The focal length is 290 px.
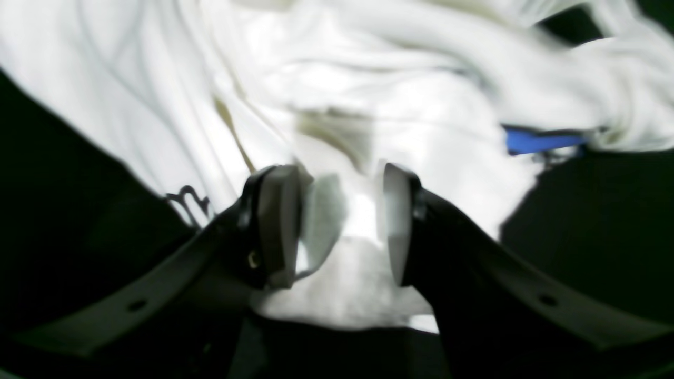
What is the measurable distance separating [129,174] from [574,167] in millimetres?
260

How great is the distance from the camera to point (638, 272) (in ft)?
0.60

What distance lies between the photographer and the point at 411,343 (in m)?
0.16

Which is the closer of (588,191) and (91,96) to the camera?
(91,96)

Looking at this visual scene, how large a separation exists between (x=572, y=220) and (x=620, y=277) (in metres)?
0.05

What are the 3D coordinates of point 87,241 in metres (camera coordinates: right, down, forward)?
(-0.130, 0.027, 0.148)

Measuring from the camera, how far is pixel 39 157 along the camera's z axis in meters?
0.15

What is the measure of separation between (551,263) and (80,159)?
0.27m

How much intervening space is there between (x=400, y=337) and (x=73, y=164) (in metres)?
0.20

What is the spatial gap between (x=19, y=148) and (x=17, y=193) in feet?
0.08

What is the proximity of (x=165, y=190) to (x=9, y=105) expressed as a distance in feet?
0.34

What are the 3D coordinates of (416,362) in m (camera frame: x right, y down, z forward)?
(0.044, 0.097, 0.161)

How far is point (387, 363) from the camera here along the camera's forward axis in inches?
6.28

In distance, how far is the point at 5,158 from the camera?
0.15m

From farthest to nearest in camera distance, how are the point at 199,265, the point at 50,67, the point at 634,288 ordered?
the point at 634,288 > the point at 50,67 > the point at 199,265

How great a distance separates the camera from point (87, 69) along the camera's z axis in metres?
0.13

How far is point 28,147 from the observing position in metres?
0.15

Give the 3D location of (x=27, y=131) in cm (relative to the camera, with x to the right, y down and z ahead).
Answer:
(-16.4, -3.1, 15.0)

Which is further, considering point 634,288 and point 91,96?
point 634,288

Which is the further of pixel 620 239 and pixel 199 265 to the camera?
pixel 620 239

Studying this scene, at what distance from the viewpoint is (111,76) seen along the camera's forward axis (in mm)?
130

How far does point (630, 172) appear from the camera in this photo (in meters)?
0.19

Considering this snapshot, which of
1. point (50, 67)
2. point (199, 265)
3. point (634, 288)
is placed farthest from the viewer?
point (634, 288)
